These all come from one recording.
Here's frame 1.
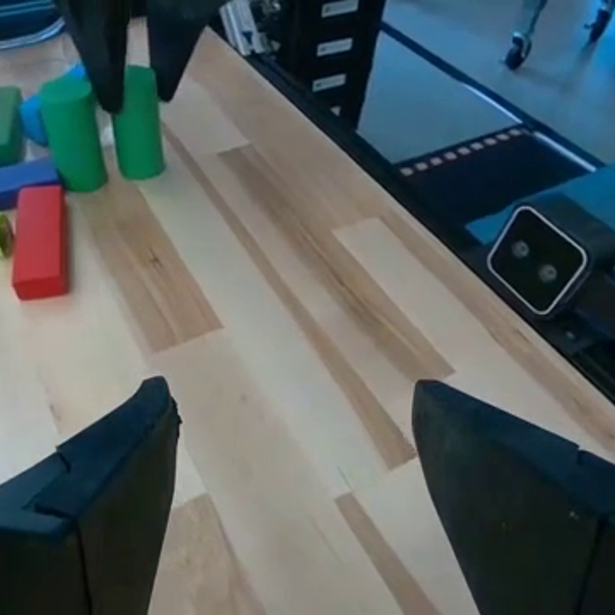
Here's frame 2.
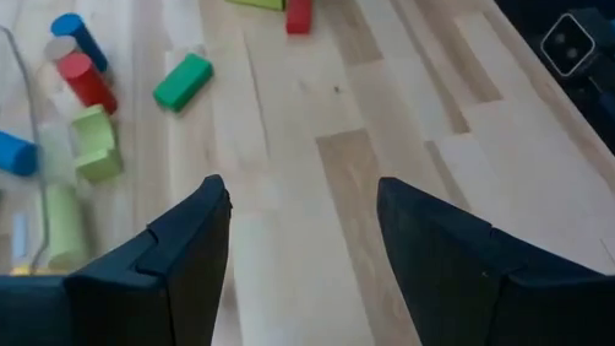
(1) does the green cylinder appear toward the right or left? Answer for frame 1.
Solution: left
